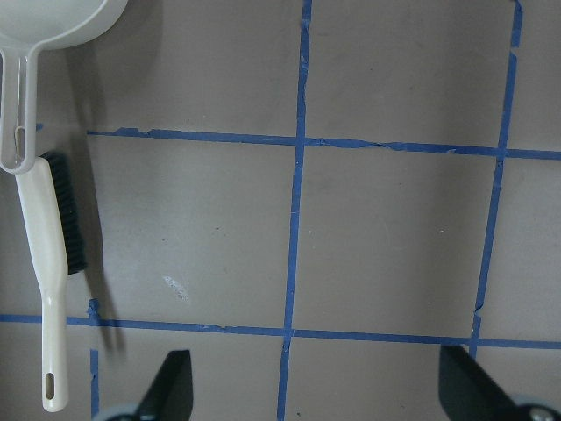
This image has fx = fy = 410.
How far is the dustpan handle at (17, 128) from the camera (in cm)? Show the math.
Actual size ≈ 12.4 cm
Edge pixels: (17, 173), (19, 50)
Size in the image = sqrt((19 - 17)^2 + (173 - 50)^2) = 123 px
Distance = focal length * actual size / size in the image = 410 * 12.4 / 123 = 41.3 cm
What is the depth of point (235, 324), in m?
0.514
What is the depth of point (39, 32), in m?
0.462
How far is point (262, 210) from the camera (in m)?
0.491
